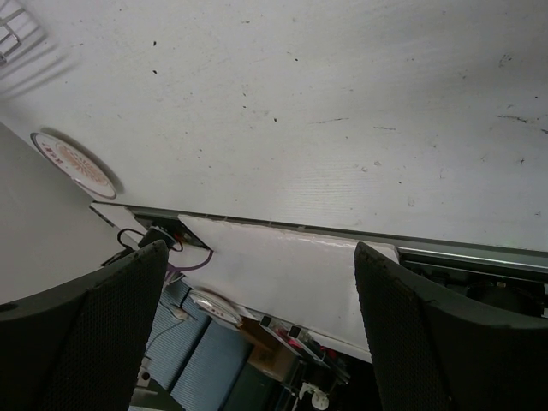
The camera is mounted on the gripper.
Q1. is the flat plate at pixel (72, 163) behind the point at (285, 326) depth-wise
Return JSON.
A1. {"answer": false}

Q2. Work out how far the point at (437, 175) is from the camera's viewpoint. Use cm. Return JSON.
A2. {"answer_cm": 26.4}

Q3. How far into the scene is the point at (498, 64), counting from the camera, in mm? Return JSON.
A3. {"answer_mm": 181}

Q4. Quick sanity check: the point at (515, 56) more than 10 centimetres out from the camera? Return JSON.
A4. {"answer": true}

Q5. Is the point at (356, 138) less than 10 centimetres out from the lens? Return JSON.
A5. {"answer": false}

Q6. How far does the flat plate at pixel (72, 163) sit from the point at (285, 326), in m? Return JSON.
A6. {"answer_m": 0.717}

